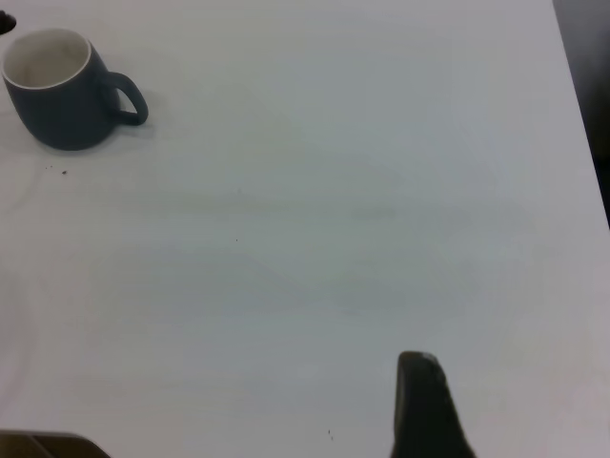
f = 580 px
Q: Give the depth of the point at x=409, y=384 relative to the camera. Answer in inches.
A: 4 inches
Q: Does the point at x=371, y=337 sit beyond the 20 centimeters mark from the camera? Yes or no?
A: yes
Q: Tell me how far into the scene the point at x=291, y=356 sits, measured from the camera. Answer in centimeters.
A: 48 centimeters
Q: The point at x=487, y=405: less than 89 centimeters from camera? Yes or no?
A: yes
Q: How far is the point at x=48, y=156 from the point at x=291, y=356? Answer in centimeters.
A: 32 centimeters
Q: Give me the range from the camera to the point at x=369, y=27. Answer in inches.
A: 27 inches
